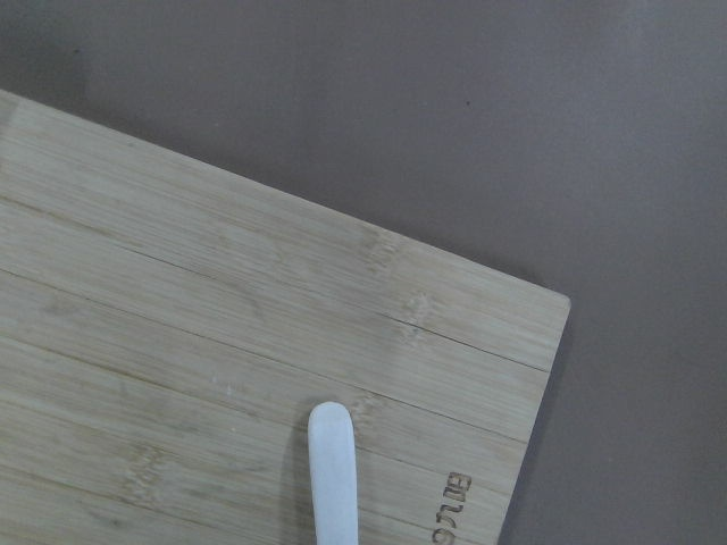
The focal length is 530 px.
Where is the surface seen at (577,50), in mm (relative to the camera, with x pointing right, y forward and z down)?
(101, 249, -106)

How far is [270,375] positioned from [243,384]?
1.1cm

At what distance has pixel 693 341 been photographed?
0.827ft

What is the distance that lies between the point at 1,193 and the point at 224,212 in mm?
82

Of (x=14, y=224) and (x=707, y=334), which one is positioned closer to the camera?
(x=14, y=224)

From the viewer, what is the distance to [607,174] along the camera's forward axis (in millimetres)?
249

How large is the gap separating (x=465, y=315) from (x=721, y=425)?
0.144 m

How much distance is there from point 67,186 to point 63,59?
0.179 ft

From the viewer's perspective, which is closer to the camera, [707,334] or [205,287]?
[205,287]

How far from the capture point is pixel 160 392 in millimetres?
204

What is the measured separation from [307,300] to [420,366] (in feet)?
0.177

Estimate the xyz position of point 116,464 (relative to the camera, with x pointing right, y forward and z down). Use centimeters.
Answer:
(-9.5, 20.1, 7.2)

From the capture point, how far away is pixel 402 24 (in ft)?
0.777

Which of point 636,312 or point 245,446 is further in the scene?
point 636,312

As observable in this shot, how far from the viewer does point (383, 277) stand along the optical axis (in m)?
0.218

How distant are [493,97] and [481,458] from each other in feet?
0.524

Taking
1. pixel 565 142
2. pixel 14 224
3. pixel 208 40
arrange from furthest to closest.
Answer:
pixel 565 142 > pixel 208 40 > pixel 14 224

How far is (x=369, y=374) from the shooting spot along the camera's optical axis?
21.5cm

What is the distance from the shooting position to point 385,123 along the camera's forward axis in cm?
23.4

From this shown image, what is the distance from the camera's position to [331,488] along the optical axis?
202 mm

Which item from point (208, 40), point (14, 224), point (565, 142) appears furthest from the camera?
point (565, 142)

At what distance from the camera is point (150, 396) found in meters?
0.204

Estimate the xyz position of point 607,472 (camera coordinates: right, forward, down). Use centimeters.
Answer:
(11.2, 24.3, 9.1)
